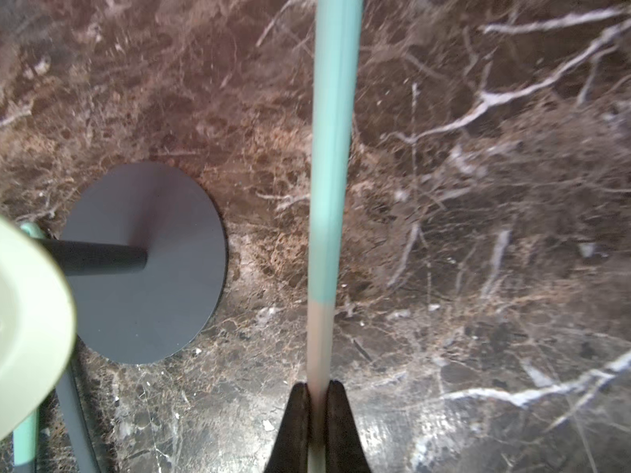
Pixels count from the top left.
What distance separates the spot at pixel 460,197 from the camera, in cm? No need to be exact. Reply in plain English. It's roughly 17 cm from the lens.
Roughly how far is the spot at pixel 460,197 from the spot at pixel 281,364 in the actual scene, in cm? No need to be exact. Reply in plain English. Straight line: 16 cm.
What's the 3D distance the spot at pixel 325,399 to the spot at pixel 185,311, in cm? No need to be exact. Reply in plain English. Approximately 14 cm.
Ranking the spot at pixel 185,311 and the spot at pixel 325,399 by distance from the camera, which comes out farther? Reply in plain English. The spot at pixel 185,311 is farther.
